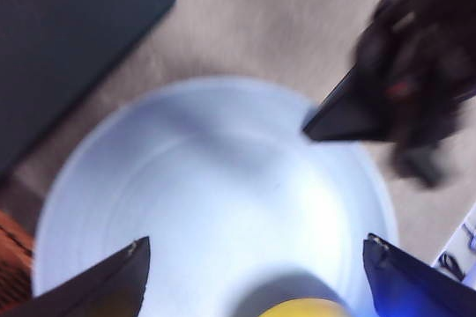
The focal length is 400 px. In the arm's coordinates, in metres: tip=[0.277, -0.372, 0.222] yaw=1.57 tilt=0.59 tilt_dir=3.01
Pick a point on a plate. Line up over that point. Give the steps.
Plate: at (209, 185)
Where the gripper would land: (239, 255)
Error right in the picture ≈ -0.026 m
Error up in the picture ≈ 0.057 m
Picture right, in the arm's axes = (cos(yaw), sin(yaw)) = (cos(1.57), sin(1.57)) = (0.001, 1.000)
Picture up, in the arm's axes = (-sin(yaw), cos(yaw)) = (-1.000, 0.001)
Move = error right × picture right + error up × picture up = -0.026 × (0.001, 1.000) + 0.057 × (-1.000, 0.001) = (-0.057, -0.026) m
Target = tip + move = (0.277, -0.372) + (-0.057, -0.026) = (0.220, -0.398) m
Distance to move = √((-0.057)² + (-0.026)²) = 0.063 m
Lined up before moving (within 0.02 m)? 0.063 ≥ 0.02, so no
